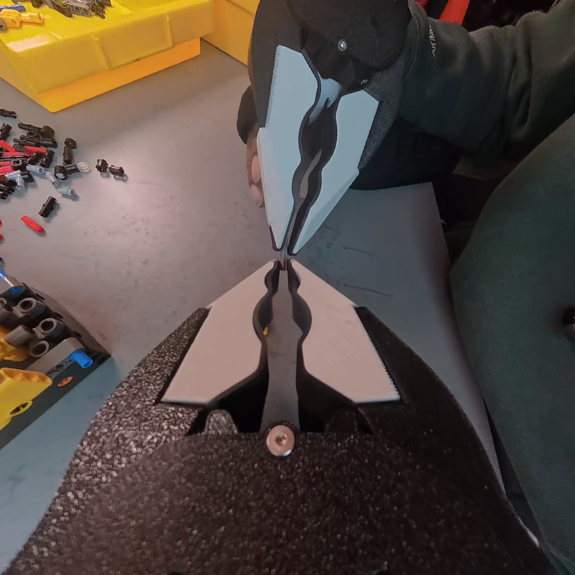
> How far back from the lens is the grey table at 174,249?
7.3 inches
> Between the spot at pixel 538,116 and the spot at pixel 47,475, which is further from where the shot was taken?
the spot at pixel 538,116
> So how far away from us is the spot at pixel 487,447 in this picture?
6.4 inches
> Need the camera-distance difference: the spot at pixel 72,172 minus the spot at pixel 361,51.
2.6 inches
